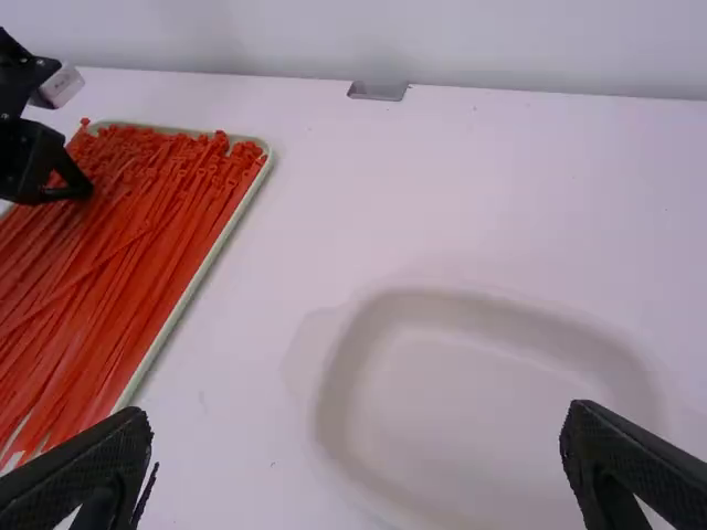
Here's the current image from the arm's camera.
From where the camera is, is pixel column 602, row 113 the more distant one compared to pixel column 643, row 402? Yes
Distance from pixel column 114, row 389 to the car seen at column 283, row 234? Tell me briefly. I don't see the car anywhere in the frame.
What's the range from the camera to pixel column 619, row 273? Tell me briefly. I'd say 310 millimeters.
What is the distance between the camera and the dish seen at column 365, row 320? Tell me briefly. Its depth is about 290 millimeters.
